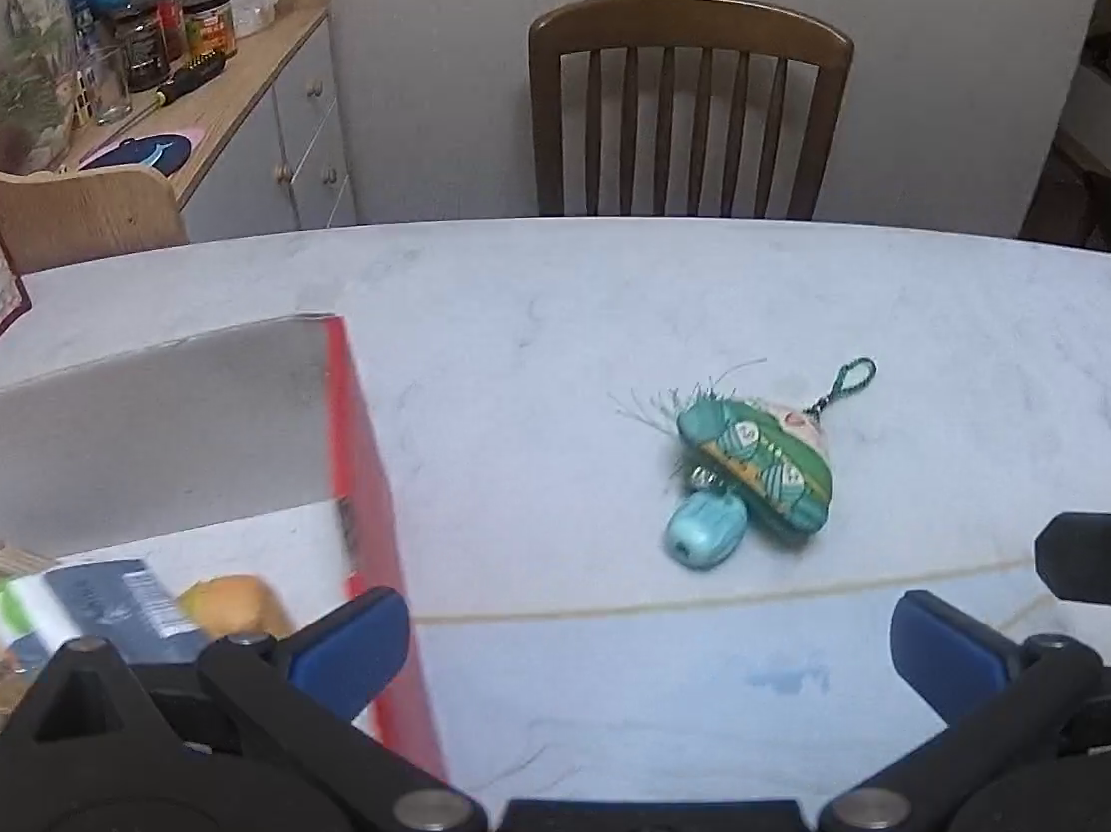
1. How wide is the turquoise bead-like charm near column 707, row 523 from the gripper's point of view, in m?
I'd put it at 0.030 metres.
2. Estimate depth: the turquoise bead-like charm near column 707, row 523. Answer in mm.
Roughly 318 millimetres.
